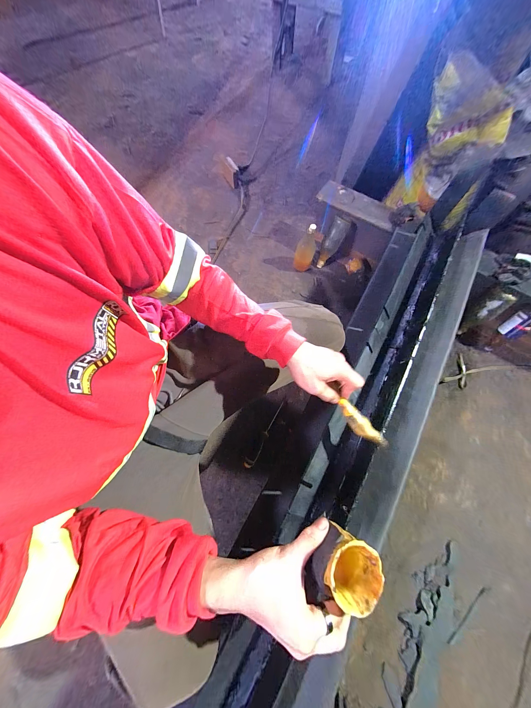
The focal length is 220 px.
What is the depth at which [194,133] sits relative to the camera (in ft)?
3.666

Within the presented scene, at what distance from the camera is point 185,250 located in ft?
1.006

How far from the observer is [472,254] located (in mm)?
550

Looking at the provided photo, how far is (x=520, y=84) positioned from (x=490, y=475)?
124.8cm

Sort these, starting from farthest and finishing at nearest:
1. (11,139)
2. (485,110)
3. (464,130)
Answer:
(464,130) > (485,110) > (11,139)

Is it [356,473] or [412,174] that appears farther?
[412,174]

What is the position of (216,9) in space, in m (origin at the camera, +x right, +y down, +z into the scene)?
(-0.333, -2.349, 1.526)

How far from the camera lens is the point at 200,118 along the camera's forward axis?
1.155 meters

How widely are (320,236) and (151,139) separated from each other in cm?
105.1

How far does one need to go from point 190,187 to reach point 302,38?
1.230 meters

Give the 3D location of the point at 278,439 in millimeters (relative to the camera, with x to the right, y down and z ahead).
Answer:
(40, 259, 680)

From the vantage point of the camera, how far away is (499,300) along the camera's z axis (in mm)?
671

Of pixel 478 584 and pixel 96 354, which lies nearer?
pixel 96 354

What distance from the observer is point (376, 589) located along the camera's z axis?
0.231 meters

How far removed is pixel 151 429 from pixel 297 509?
275 mm

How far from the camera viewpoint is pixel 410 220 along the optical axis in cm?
69.5

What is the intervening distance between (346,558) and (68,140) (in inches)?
18.50

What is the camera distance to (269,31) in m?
1.381

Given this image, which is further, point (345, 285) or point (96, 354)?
point (345, 285)

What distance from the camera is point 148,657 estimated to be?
0.284 m

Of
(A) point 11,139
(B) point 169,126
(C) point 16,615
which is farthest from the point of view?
(B) point 169,126

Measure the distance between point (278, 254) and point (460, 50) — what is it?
0.667 m

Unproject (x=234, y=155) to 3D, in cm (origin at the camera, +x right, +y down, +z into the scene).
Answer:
(-15.3, -97.4, 110.1)
